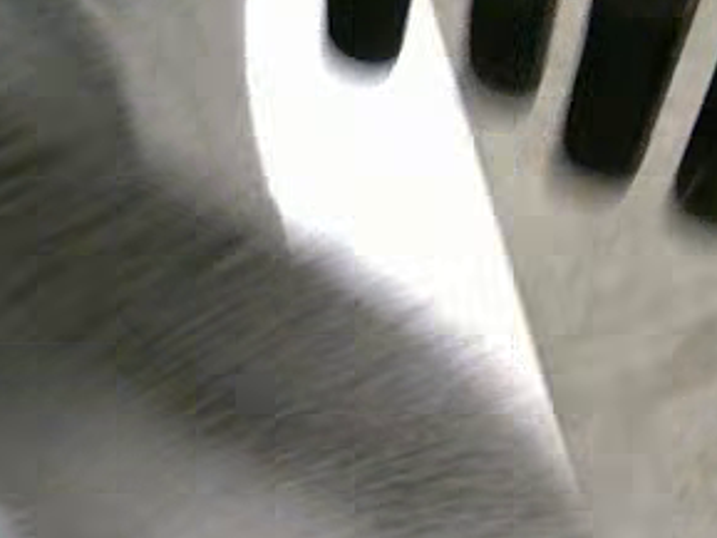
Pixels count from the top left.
(1) Less than 50 in from the camera: is that where point (641, 417) is? Reply YES or NO.
Solution: YES
(2) Nearer to camera: point (681, 368), or point (497, 120)?
Solution: point (681, 368)
(3) Find the real distance, not the image one, between point (681, 368) and point (497, 120). Use inches.
Solution: around 9.6 in
(4) Would point (616, 318) be more than 14 in from the camera in this shot? Reply YES or NO.
Solution: YES
(5) What's the z-distance of point (688, 65) from the camera, in inches?
Solution: around 28.0 in
(6) Distance of point (370, 219) from the lens, in inches?
Solution: around 18.3 in
